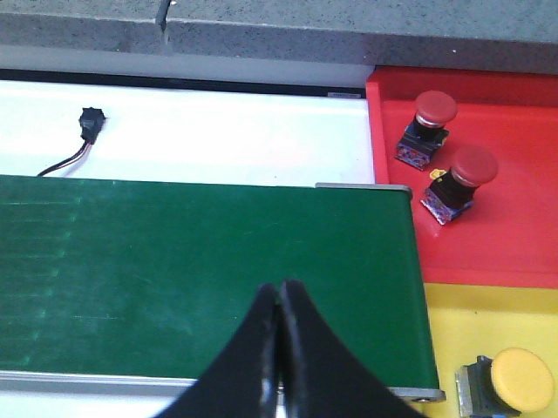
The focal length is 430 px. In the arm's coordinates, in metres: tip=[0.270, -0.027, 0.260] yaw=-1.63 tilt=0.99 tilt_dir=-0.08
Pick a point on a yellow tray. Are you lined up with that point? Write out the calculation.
Yellow tray: at (475, 320)
Going straight down, the gripper lands: below the image
Gap right in the image ≈ 0.164 m
Gap up in the image ≈ 0.086 m
Image right, in the arm's axes = (cos(yaw), sin(yaw)) = (cos(-1.63), sin(-1.63)) = (-0.059, -0.998)
Image up, in the arm's axes = (-sin(yaw), cos(yaw)) = (0.998, -0.059)
Move = gap right × image right + gap up × image up = 0.164 × (-0.059, -0.998) + 0.086 × (0.998, -0.059) = (0.076, -0.169) m
Target = tip + move = (0.270, -0.027) + (0.076, -0.169) = (0.346, -0.196) m
Length of the move = √(0.076² + (-0.169)²) = 0.185 m
Lined up (within 0.02 m)? 0.185 ≥ 0.02, so no
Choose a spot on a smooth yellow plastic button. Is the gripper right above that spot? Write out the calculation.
Smooth yellow plastic button: at (521, 378)
Going straight down, the gripper lands: below the image
Gap right in the image ≈ 0.148 m
Gap up in the image ≈ 0.022 m
Image right, in the arm's axes = (cos(yaw), sin(yaw)) = (cos(-1.63), sin(-1.63)) = (-0.059, -0.998)
Image up, in the arm's axes = (-sin(yaw), cos(yaw)) = (0.998, -0.059)
Move = gap right × image right + gap up × image up = 0.148 × (-0.059, -0.998) + 0.022 × (0.998, -0.059) = (0.013, -0.149) m
Target = tip + move = (0.270, -0.027) + (0.013, -0.149) = (0.283, -0.176) m
Length of the move = √(0.013² + (-0.149)²) = 0.150 m
Lined up (within 0.02 m)? 0.150 ≥ 0.02, so no
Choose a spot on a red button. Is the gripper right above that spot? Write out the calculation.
Red button: at (437, 108)
Going straight down, the gripper lands: below the image
Gap right in the image ≈ 0.143 m
Gap up in the image ≈ 0.246 m
Image right, in the arm's axes = (cos(yaw), sin(yaw)) = (cos(-1.63), sin(-1.63)) = (-0.059, -0.998)
Image up, in the arm's axes = (-sin(yaw), cos(yaw)) = (0.998, -0.059)
Move = gap right × image right + gap up × image up = 0.143 × (-0.059, -0.998) + 0.246 × (0.998, -0.059) = (0.237, -0.157) m
Target = tip + move = (0.270, -0.027) + (0.237, -0.157) = (0.507, -0.184) m
Length of the move = √(0.237² + (-0.157)²) = 0.284 m
Lined up (within 0.02 m)? 0.284 ≥ 0.02, so no
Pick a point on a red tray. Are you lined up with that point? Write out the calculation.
Red tray: at (502, 243)
Going straight down, the gripper lands: below the image
Gap right in the image ≈ 0.206 m
Gap up in the image ≈ 0.155 m
Image right, in the arm's axes = (cos(yaw), sin(yaw)) = (cos(-1.63), sin(-1.63)) = (-0.059, -0.998)
Image up, in the arm's axes = (-sin(yaw), cos(yaw)) = (0.998, -0.059)
Move = gap right × image right + gap up × image up = 0.206 × (-0.059, -0.998) + 0.155 × (0.998, -0.059) = (0.143, -0.215) m
Target = tip + move = (0.270, -0.027) + (0.143, -0.215) = (0.413, -0.242) m
Length of the move = √(0.143² + (-0.215)²) = 0.258 m
Lined up (within 0.02 m)? 0.258 ≥ 0.02, so no
